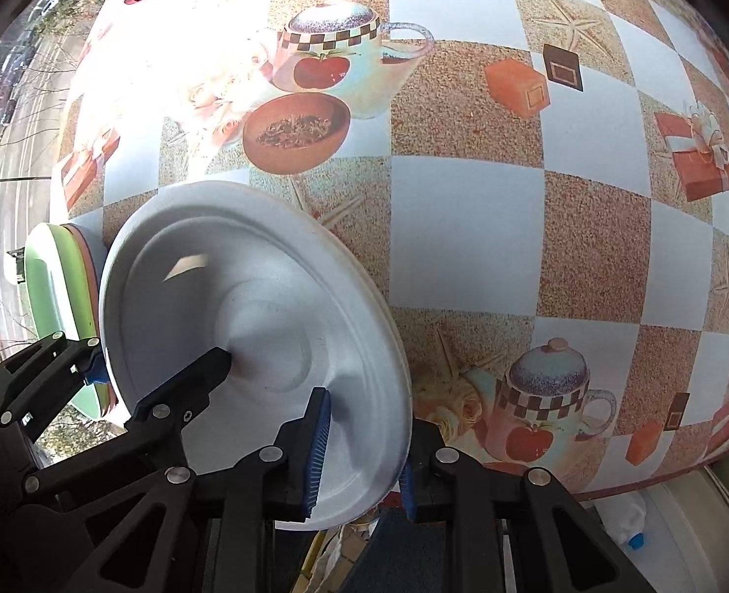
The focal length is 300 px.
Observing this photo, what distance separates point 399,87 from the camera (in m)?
0.121

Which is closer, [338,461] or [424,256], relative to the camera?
[338,461]

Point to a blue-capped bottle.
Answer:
(636, 530)

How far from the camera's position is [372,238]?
0.453 ft

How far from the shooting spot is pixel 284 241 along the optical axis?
77 mm

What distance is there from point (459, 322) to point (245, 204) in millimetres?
105

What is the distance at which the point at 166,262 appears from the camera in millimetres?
105

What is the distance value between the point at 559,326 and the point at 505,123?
101mm

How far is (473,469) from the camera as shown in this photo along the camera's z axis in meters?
0.069

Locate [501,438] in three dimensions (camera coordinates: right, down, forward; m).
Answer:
(0.077, 0.077, 0.143)

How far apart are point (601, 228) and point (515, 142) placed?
0.196 feet

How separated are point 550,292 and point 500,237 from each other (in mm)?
36

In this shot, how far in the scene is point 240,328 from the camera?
0.130 m

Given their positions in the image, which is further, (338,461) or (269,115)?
(269,115)

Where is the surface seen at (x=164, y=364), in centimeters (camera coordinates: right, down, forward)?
(-9.5, 3.1, 12.0)

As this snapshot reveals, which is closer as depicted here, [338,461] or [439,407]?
[338,461]

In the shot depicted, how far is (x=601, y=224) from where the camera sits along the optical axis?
114mm

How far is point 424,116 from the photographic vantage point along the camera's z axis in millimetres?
122
